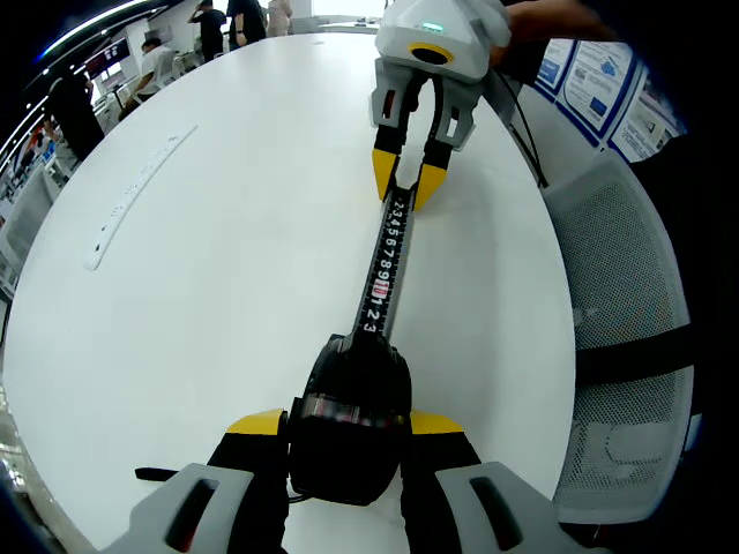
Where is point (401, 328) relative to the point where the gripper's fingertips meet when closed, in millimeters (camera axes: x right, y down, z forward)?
(32, -31, 64)

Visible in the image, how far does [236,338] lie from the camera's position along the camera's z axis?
0.554 ft

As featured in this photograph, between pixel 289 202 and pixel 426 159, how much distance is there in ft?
0.436

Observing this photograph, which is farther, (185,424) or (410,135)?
(410,135)

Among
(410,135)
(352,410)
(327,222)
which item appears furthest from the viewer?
(410,135)

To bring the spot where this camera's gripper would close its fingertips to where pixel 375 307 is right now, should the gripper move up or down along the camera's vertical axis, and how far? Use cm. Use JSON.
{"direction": "up", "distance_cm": 4.7}

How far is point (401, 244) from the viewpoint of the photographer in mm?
198

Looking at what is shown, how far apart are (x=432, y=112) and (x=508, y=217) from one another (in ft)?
0.802

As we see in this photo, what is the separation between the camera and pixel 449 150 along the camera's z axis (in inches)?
6.53

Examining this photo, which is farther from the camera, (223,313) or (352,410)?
(223,313)

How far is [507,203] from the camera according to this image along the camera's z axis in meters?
0.243

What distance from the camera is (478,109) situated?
36.5 centimetres

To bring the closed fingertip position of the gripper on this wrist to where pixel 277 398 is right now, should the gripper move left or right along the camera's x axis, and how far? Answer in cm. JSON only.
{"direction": "left", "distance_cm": 5.8}

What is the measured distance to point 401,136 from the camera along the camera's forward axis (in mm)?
172

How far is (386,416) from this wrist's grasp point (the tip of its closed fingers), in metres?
0.040

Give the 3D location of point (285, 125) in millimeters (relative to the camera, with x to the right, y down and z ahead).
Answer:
(-98, -238, 279)

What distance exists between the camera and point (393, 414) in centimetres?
8.1

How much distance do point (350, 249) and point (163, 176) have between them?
0.304m

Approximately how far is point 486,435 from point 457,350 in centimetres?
7.8

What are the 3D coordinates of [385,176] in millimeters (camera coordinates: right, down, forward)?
(27, -100, 193)

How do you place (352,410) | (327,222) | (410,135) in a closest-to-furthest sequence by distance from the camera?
(352,410) → (327,222) → (410,135)

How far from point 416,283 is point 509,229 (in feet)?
0.469

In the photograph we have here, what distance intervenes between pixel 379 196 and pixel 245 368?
18.3cm

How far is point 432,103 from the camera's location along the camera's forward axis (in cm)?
34.1

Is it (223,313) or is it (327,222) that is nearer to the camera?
(223,313)

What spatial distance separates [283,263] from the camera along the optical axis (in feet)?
0.638

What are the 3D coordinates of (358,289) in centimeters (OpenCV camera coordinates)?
(0.3, -0.2, 18.9)
